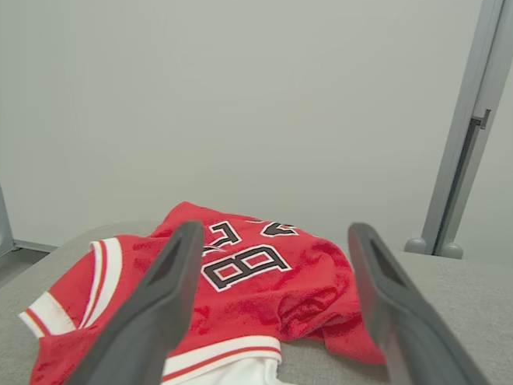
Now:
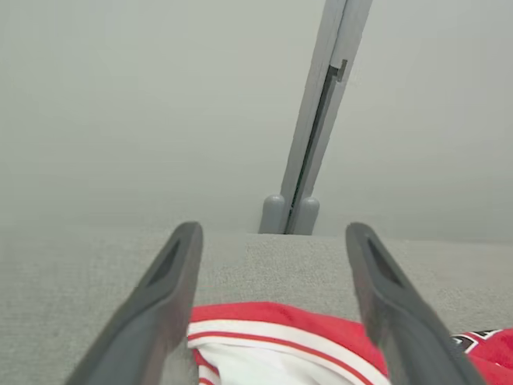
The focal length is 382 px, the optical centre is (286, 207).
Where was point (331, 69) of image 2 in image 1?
[474, 120]
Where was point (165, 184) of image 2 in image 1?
[317, 222]
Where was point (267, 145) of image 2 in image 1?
[411, 189]
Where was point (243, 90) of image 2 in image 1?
[391, 140]
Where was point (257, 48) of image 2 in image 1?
[405, 104]
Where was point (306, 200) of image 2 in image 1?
[449, 245]
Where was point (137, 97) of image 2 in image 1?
[304, 147]
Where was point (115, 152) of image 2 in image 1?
[281, 192]
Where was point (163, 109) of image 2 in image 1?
[322, 156]
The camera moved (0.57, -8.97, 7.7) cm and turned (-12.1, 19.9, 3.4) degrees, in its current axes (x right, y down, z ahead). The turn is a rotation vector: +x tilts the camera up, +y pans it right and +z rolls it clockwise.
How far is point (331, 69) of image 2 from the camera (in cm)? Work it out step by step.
In image 1: (474, 120)
Lens distortion: small
With the camera's turn undone = (474, 120) rotated by (12.1, -19.9, -3.4) degrees = (328, 35)
Shift in y = 35 - 69 = -34 px
Pixels from centre = 35 - 207 = -172 px
Depth = (focal length · move down - pixels from centre · move ahead) / shift = (382 · (-8.97) - (-172) · 7.7) / (-34) = (-3426.54 - (-1324.4)) / (-34) = -2102.14 / (-34) = 61.8 cm
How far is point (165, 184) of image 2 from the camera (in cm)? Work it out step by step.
In image 1: (317, 222)
Lens distortion: small
With the camera's turn undone = (317, 222) rotated by (12.1, -19.9, -3.4) degrees = (179, 141)
Shift in y = 141 - 184 = -43 px
Pixels from centre = 141 - 207 = -66 px
Depth = (focal length · move down - pixels from centre · move ahead) / shift = (382 · (-8.97) - (-66) · 7.7) / (-43) = (-3426.54 - (-508.2)) / (-43) = -2918.34 / (-43) = 67.9 cm
